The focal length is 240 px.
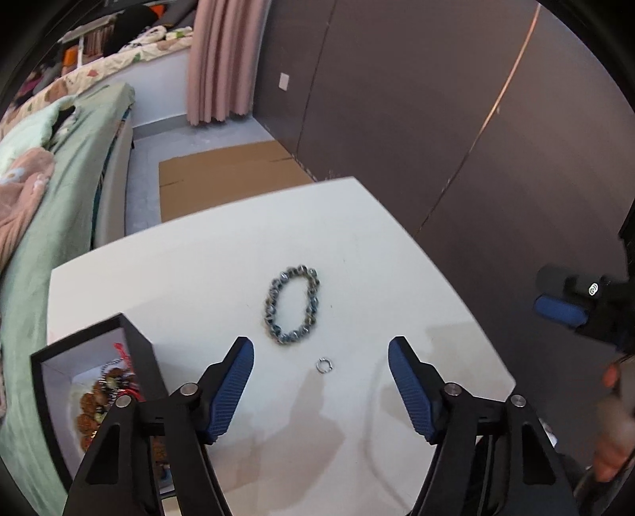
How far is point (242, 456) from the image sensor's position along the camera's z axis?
0.445ft

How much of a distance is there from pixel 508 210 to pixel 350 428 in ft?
1.822

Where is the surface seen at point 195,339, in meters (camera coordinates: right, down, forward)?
(-0.102, 0.052, 0.178)

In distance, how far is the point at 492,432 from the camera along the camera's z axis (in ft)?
0.185

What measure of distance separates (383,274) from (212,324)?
176 millimetres

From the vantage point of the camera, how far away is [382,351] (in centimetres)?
20.7

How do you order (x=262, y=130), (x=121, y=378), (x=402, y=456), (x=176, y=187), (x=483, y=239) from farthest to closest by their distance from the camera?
(x=262, y=130) > (x=176, y=187) > (x=483, y=239) > (x=402, y=456) > (x=121, y=378)

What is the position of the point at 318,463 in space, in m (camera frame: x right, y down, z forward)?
(0.000, 0.140, 0.143)

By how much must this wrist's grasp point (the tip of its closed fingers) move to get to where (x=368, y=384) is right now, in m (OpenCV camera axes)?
(0.041, 0.056, 0.057)

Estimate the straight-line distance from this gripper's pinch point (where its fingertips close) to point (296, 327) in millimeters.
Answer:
77

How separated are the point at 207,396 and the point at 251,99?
5.701 feet

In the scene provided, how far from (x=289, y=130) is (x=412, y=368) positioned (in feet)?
4.242

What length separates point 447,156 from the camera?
51.0 cm

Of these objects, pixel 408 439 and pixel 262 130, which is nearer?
pixel 408 439

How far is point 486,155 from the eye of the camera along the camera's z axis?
1.373 feet

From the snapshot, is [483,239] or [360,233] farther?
[483,239]

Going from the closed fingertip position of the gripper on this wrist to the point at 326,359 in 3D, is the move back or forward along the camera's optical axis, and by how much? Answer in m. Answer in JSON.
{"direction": "forward", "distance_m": 0.064}

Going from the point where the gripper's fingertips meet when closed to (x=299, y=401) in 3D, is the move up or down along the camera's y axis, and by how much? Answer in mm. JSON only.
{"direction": "down", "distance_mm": 62}

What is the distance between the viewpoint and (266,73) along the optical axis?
1067 millimetres

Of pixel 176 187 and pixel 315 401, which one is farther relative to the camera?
pixel 176 187

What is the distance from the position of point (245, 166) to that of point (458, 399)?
3.961 feet

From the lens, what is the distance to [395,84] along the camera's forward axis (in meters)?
0.528

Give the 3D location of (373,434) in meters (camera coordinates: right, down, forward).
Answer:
(0.043, 0.127, 0.163)

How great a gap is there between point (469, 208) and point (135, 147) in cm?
169.4

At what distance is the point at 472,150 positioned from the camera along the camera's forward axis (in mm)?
444

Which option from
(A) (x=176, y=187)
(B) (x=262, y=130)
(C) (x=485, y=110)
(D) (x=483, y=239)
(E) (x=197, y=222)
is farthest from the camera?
(B) (x=262, y=130)

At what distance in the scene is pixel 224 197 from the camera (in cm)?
90.9
